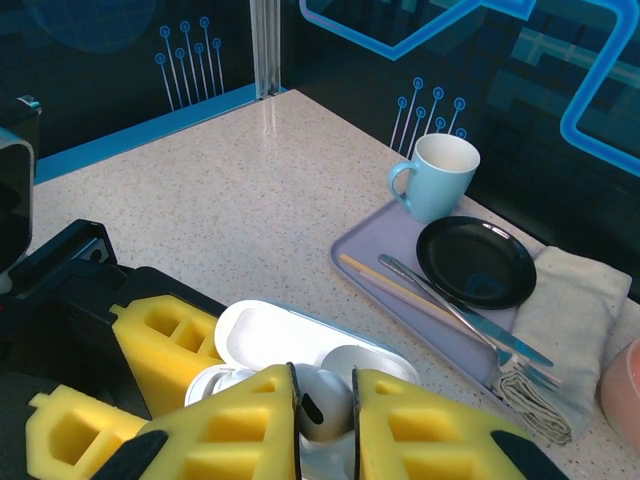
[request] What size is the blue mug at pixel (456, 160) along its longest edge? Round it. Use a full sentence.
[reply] The actual length of the blue mug at pixel (456, 160) is close to 12cm.
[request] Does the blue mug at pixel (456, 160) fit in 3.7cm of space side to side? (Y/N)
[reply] N
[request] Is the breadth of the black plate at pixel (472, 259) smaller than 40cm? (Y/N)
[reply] Y
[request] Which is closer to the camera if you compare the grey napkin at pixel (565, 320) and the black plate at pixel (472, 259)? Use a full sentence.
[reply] Of the grey napkin at pixel (565, 320) and the black plate at pixel (472, 259), the camera is closer to the grey napkin.
